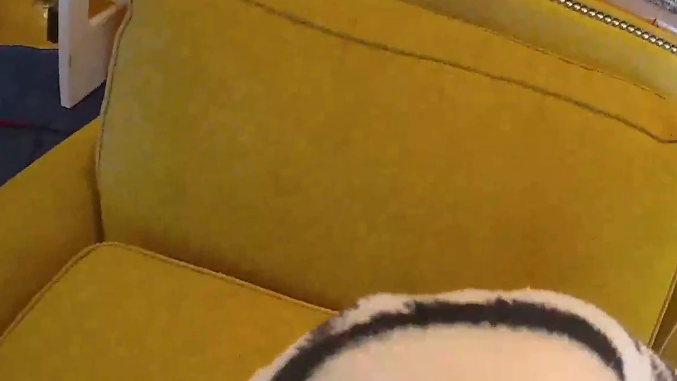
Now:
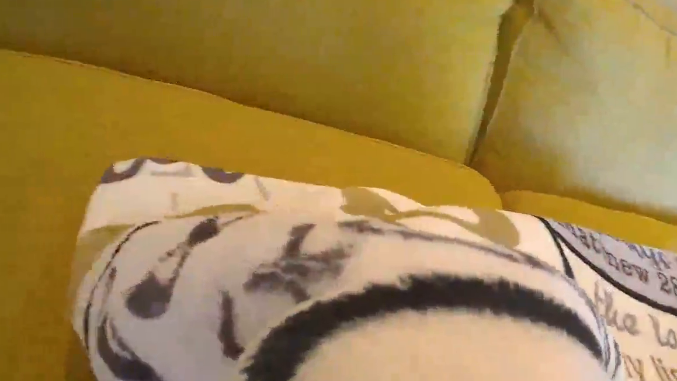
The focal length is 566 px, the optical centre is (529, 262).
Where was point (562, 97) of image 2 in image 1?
out of view
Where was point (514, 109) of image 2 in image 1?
out of view
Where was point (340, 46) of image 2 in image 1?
[501, 268]
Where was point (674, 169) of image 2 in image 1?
out of view
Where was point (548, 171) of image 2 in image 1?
out of view
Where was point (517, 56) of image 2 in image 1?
out of view
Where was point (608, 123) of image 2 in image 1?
out of view
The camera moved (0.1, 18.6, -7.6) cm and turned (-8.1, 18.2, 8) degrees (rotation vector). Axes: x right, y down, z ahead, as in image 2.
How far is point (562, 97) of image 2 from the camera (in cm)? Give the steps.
Match in image 1: out of view, so can't triangulate
Estimated depth ≈ 79.9 cm
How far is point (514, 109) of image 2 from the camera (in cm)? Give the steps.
Match in image 1: out of view, so can't triangulate
Estimated depth ≈ 79.5 cm
